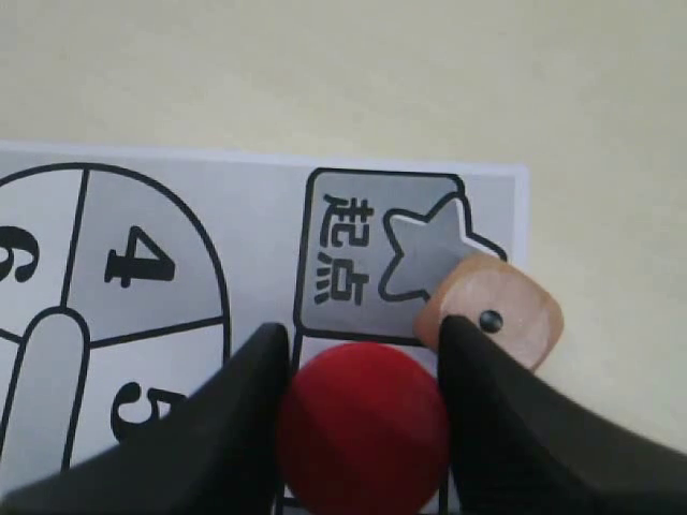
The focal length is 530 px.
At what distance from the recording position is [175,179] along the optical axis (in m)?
0.177

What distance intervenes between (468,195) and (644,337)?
0.064 metres

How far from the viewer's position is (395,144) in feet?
0.562

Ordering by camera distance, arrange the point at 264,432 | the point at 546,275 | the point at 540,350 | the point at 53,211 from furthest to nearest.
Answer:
the point at 53,211 → the point at 546,275 → the point at 540,350 → the point at 264,432

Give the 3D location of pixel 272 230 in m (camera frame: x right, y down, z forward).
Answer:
(-0.023, -0.002, 0.170)

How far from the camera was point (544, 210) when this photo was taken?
16.2cm

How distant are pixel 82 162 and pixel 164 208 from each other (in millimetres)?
35

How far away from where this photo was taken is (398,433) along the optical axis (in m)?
0.102

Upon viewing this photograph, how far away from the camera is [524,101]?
0.169 m

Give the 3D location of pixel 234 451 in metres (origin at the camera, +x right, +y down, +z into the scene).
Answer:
(-0.014, 0.029, 0.071)

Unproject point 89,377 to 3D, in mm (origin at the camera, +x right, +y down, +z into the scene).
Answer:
(-79, 44, 168)

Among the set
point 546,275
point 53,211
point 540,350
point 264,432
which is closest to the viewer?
point 264,432

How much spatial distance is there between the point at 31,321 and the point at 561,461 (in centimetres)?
16.9

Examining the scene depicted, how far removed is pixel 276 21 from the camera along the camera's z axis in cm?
18.4

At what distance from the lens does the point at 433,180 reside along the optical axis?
0.168 metres

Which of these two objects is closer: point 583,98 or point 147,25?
point 583,98

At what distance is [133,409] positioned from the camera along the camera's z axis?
164 mm

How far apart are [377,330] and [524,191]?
62 millimetres

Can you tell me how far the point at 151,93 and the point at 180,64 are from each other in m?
0.014

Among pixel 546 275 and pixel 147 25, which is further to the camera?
pixel 147 25

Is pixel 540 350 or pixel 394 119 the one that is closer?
pixel 540 350

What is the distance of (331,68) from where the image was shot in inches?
7.05

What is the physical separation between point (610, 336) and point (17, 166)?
199 millimetres
